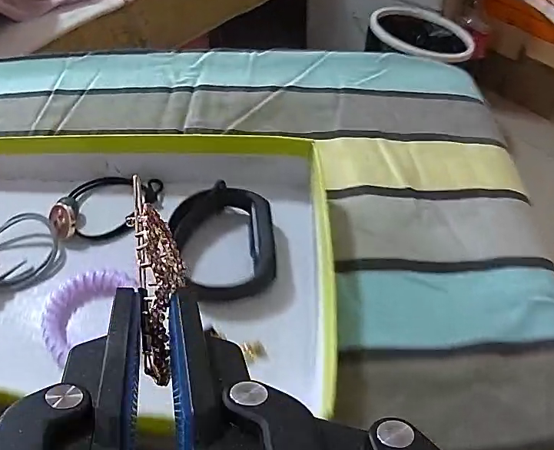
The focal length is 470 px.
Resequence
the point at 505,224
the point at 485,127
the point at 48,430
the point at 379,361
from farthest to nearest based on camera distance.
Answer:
the point at 485,127, the point at 505,224, the point at 379,361, the point at 48,430

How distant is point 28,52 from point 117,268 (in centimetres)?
63.3

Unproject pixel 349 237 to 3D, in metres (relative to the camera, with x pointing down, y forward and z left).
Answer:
(0.007, 0.252, -0.039)

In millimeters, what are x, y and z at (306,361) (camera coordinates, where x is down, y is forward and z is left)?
(59, 203, -15)

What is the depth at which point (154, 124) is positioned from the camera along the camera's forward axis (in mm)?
313

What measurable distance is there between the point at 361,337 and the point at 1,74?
1.201ft

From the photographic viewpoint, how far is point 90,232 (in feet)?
0.798

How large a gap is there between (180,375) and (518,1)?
4.385 ft

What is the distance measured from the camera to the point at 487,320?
217mm

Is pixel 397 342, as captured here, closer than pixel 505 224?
Yes

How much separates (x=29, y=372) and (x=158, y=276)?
10.7cm

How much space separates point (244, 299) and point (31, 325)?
0.104m

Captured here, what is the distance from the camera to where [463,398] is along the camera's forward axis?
19.1 centimetres

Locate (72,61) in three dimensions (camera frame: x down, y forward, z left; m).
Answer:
(-0.142, 0.362, 0.172)

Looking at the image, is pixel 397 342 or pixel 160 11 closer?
pixel 397 342

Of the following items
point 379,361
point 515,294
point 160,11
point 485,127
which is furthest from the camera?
point 160,11

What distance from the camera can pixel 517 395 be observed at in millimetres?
191

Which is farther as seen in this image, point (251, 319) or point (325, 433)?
point (251, 319)

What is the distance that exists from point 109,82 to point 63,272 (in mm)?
185

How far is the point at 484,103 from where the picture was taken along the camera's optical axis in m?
0.349

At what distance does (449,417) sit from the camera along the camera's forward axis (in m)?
0.186

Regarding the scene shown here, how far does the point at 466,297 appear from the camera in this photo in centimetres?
22.7

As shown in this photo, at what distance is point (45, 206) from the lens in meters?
0.253
